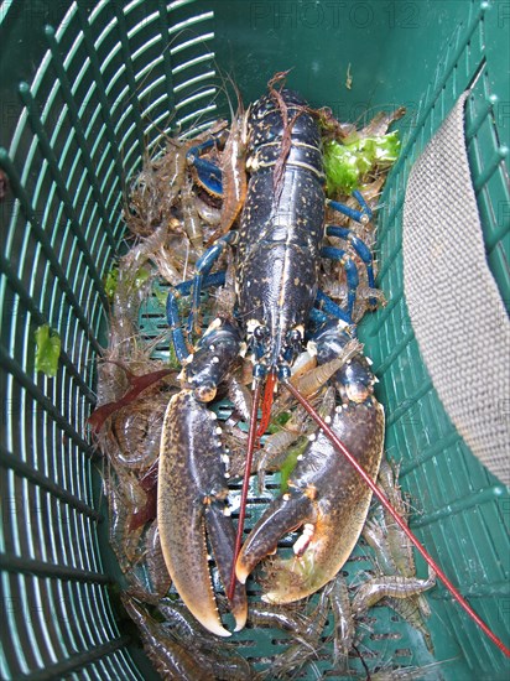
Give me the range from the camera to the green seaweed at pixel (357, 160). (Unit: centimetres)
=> Close to 68 centimetres.
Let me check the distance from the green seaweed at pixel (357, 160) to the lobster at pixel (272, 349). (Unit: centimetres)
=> Just about 17 centimetres.
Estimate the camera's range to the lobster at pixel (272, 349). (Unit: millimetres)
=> 606 millimetres, roughly.
